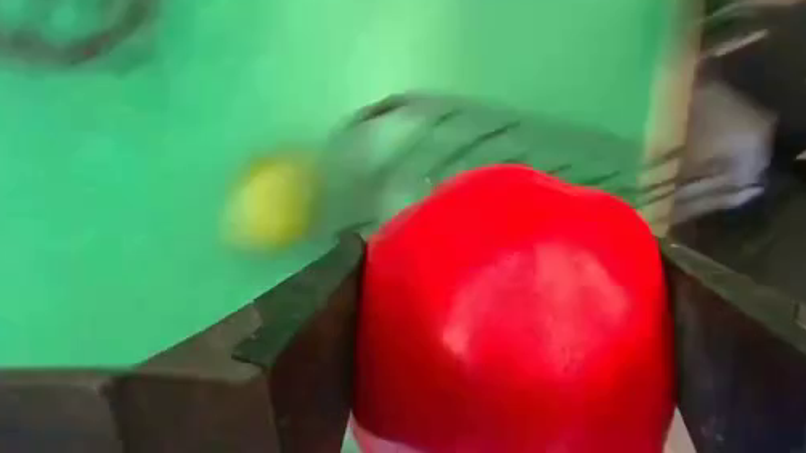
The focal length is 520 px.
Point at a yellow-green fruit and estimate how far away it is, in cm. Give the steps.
Location: (272, 198)
Edges: (265, 249), (276, 158)
Span in pixels = √((276 − 265)² + (249 − 158)²) = 92 px
Actual span ≈ 4.8 cm
Depth = focal length × actual span / span in pixels = 520 × 4.8 / 92 = 27.1 cm
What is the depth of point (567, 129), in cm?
34.9
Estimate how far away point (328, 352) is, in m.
0.078
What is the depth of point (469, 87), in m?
0.330
